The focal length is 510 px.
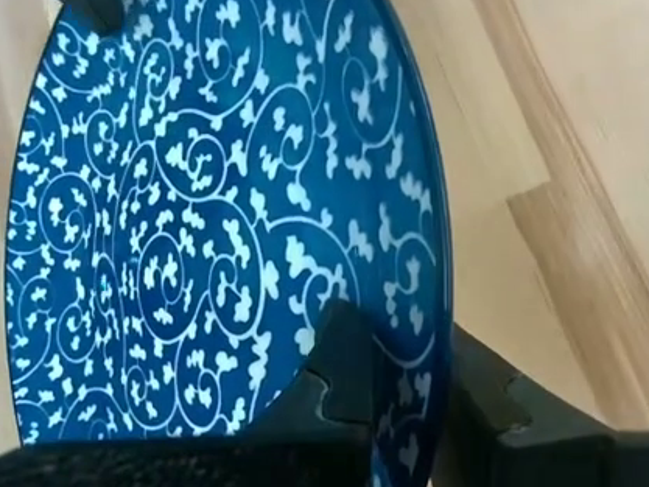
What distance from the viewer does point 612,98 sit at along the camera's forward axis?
11.8 cm

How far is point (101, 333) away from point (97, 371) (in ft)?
0.041

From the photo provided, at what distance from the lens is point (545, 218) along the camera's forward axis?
4.97 inches

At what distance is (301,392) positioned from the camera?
0.225 feet

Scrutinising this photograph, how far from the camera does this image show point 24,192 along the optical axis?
201 millimetres

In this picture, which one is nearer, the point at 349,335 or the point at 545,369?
the point at 349,335

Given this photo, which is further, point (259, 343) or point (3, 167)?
point (3, 167)

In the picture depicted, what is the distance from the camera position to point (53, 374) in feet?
0.616

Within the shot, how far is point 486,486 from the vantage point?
60mm

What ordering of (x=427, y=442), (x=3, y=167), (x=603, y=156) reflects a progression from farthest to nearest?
(x=3, y=167), (x=603, y=156), (x=427, y=442)

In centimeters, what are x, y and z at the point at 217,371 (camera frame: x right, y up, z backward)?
(-3.0, -3.6, -14.5)

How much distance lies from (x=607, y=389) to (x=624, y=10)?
0.306 feet

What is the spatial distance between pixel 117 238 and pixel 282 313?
7.9 centimetres

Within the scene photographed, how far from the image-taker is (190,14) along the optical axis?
153 mm

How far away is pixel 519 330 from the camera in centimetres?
13.0

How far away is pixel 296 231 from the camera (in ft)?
0.410

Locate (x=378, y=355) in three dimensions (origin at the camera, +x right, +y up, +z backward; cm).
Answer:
(0.9, -1.8, -8.0)

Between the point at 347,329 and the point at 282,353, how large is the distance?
0.040m

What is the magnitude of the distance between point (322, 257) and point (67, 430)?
0.124m

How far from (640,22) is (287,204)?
9.6cm

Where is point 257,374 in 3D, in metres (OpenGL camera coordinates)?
(-0.017, -0.034, -0.134)

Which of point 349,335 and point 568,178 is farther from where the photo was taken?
point 568,178

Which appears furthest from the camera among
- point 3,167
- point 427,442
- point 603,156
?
point 3,167
